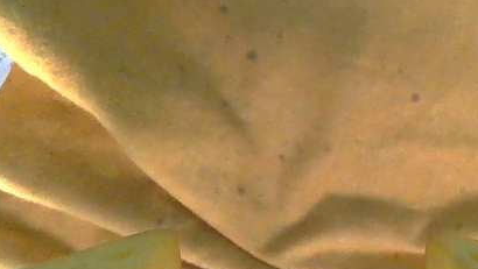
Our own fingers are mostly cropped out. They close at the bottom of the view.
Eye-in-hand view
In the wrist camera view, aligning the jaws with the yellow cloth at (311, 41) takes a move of 0.3 centimetres right and 2.3 centimetres up.
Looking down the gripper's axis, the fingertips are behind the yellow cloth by 6.4 centimetres.
